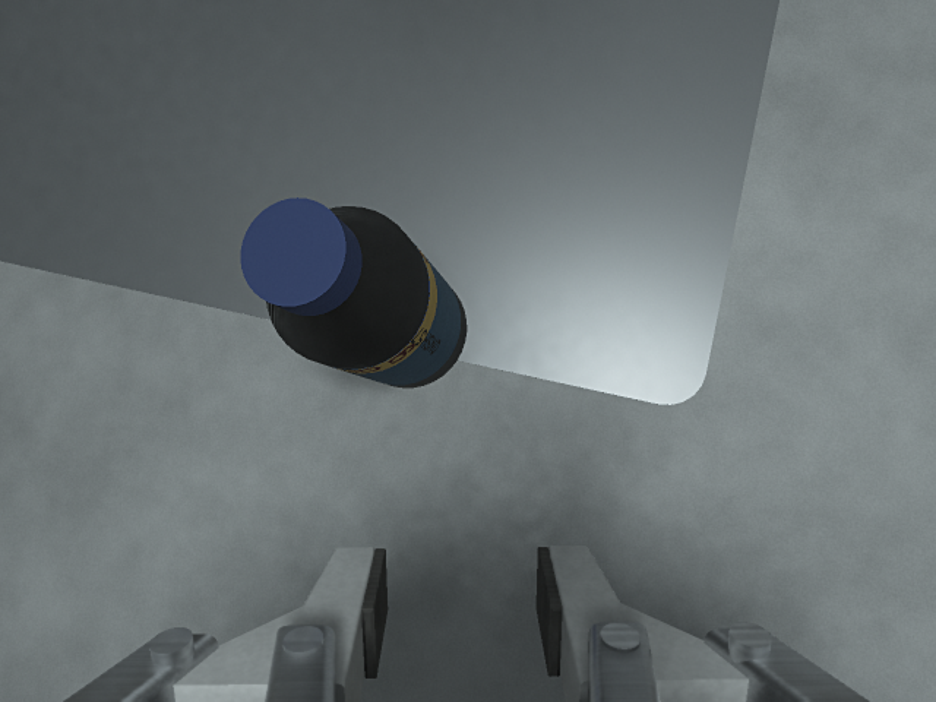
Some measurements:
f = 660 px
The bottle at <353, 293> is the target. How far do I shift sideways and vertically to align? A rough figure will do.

3 cm to the left; 3 cm up

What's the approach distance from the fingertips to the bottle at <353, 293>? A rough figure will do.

10 cm

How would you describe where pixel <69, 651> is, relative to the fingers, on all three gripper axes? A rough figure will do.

18 cm to the left; 15 cm down; 17 cm forward

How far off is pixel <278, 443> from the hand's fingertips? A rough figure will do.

21 cm

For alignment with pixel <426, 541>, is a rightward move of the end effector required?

No

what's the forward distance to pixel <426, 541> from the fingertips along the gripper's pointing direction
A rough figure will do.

16 cm

